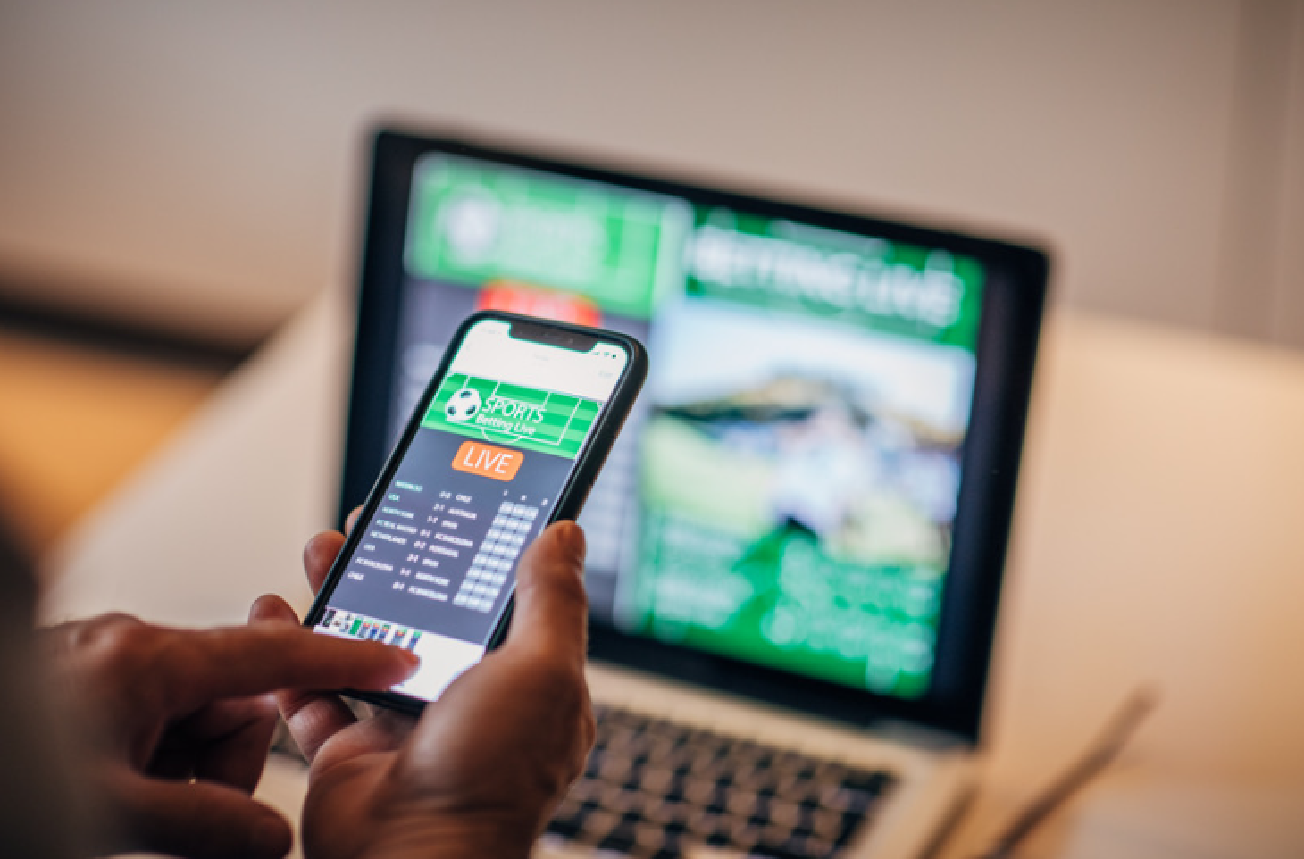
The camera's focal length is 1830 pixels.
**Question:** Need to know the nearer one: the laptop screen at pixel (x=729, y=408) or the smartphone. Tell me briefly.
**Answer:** Closer: the smartphone

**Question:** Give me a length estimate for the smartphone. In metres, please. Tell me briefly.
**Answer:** 0.135 m.

